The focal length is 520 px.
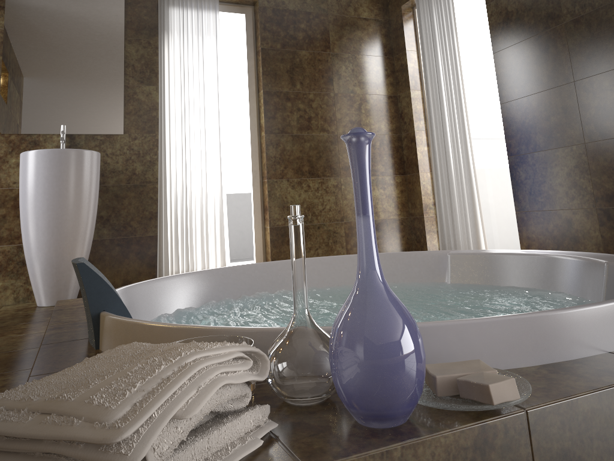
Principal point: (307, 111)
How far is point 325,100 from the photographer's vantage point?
14.3 ft

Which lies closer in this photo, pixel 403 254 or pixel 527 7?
pixel 403 254

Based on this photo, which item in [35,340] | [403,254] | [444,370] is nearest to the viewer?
[444,370]

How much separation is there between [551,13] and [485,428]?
9.56 ft

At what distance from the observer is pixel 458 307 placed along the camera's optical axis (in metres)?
1.74

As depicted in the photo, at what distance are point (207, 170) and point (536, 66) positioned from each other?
7.74 feet

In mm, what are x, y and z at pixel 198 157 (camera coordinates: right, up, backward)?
(-792, -339, -3792)

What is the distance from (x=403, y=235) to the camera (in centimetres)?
437

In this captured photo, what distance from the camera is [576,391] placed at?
0.78 meters

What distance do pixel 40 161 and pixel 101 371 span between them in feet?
8.80

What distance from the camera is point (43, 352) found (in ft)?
4.18

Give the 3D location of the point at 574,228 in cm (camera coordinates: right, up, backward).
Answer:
(152, -67, -295)

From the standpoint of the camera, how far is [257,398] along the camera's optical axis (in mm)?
840

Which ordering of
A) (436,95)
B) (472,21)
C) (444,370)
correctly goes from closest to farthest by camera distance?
(444,370) → (436,95) → (472,21)

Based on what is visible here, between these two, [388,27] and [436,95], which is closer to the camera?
[436,95]

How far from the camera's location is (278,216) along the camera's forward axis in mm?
3975

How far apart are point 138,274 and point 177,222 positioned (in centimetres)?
42

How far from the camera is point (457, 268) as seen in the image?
2329 millimetres

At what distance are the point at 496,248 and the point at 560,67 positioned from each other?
69.2 inches

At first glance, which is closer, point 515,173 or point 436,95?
point 515,173

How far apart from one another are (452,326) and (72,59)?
3.39 m

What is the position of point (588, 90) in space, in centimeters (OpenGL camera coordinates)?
(157, 12, -289)

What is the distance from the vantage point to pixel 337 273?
2.53 m
